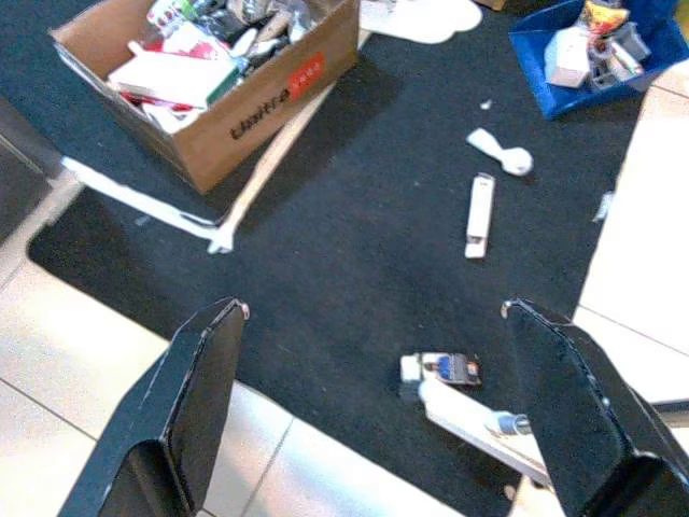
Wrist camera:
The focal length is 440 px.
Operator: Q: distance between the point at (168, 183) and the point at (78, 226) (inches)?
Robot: 7.2 in
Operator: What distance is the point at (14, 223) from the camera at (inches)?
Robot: 31.7 in
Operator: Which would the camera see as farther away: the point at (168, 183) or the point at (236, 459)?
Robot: the point at (168, 183)
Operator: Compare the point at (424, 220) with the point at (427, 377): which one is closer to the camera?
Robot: the point at (427, 377)
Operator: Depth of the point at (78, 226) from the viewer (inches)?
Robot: 32.4 in
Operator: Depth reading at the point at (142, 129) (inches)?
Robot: 29.8 in
